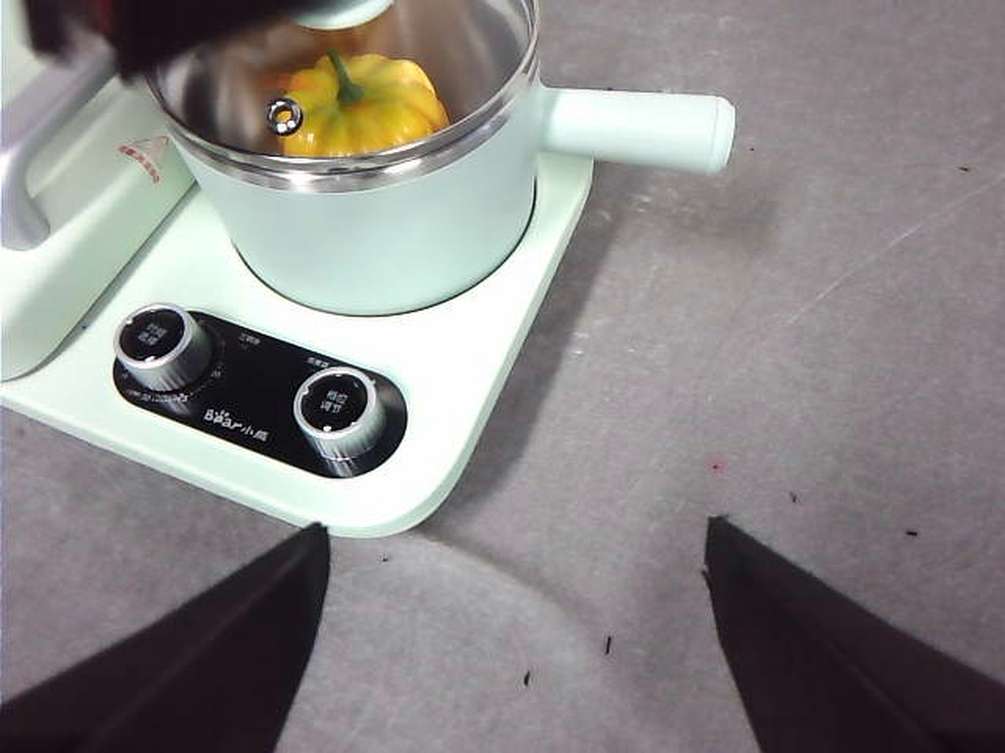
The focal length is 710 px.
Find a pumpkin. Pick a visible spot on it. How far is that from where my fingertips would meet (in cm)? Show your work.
Where the fingertips would meet: at (520, 544), depth ~ 12.3 cm
Pumpkin: at (360, 105), depth ~ 31.6 cm
Ahead = object depth - fingertip depth = 31.6 - 12.3 = 19.3 cm
Right of the fingertips ~ -7.0 cm
Down from the fingertips ~ -14.9 cm
Straight-line distance = sqrt(ahead**2 + right**2 + down**2) = sqrt(19.3**2 + (-7.0)**2 + (-14.9)**2) = 25.4 cm
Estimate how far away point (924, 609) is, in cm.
30.8
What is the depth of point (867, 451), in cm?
34.5
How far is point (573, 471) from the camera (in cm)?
34.2
